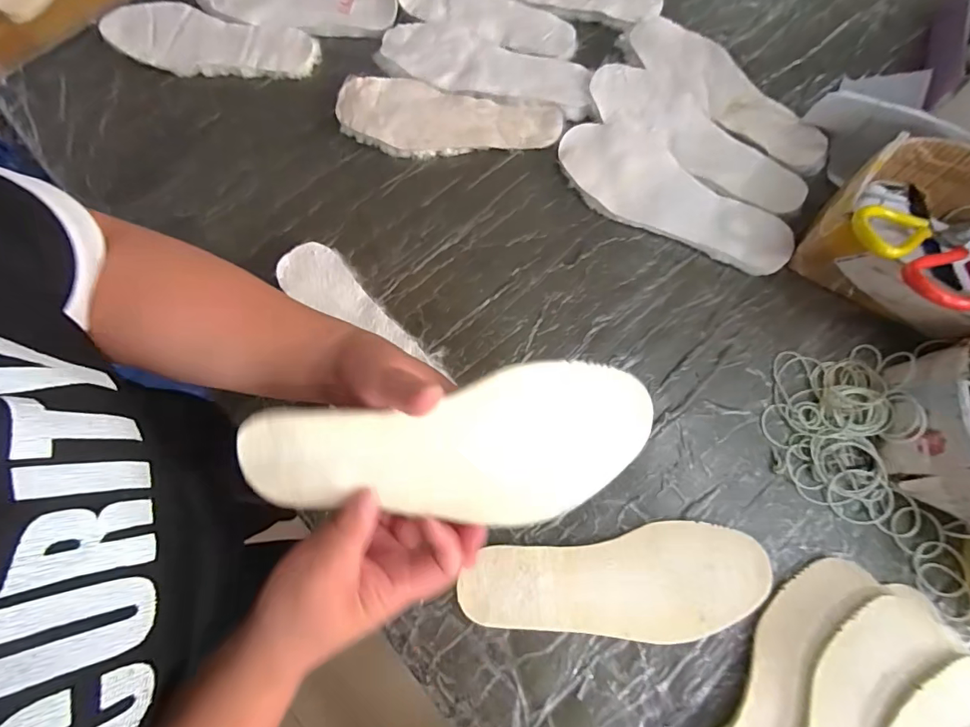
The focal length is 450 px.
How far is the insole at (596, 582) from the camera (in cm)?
37.9
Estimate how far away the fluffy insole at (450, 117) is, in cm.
51.6
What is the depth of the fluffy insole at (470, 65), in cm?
53.3
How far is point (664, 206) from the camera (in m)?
0.469
